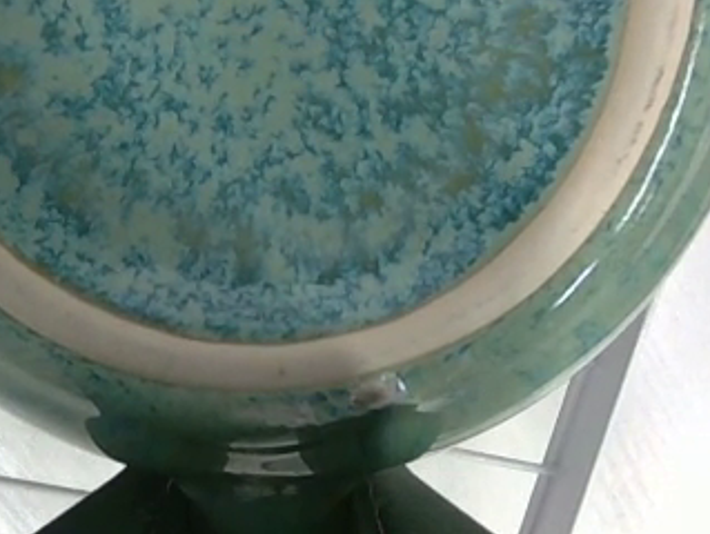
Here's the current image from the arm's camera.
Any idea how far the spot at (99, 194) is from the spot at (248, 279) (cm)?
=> The distance is about 1.8cm.
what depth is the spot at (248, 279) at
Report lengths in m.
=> Close to 0.091m.
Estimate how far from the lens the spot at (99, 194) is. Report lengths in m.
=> 0.088m.
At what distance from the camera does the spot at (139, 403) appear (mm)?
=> 91mm, roughly.
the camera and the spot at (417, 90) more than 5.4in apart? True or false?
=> False.
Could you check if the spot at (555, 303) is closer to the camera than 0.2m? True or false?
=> True.
